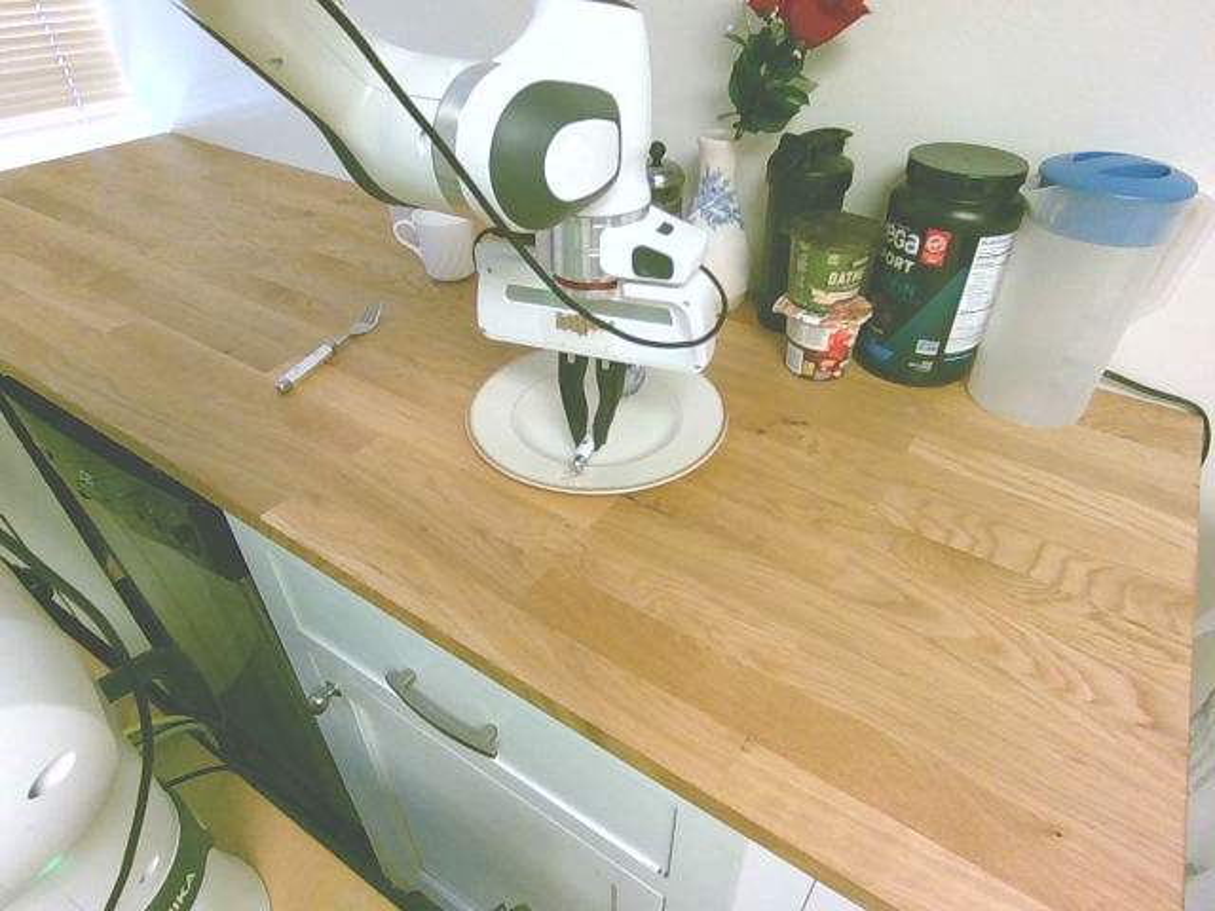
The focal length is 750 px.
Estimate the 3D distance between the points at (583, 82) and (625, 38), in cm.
5.3
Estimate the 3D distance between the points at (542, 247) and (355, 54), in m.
0.173
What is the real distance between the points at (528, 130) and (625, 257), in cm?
13.9
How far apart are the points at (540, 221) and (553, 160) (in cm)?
3.8
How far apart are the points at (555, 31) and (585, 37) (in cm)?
1.9
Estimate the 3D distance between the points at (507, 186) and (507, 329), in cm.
20.7
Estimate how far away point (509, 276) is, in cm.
60.0
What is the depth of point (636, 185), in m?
0.529
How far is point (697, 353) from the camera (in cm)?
57.8
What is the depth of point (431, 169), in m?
0.451
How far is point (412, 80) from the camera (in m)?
0.450
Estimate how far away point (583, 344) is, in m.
0.611
